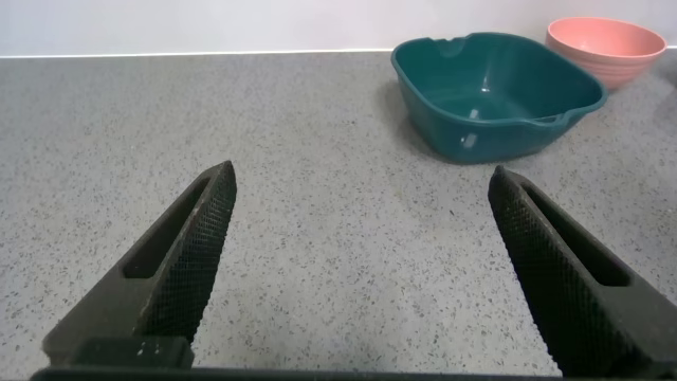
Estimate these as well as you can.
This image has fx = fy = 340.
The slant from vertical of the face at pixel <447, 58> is 17 deg.
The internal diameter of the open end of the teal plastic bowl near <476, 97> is 203 mm.
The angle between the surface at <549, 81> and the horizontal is 75 deg.
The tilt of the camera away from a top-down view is 44 deg.
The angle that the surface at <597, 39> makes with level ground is 55 deg.
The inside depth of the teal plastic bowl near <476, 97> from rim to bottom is 76 mm.
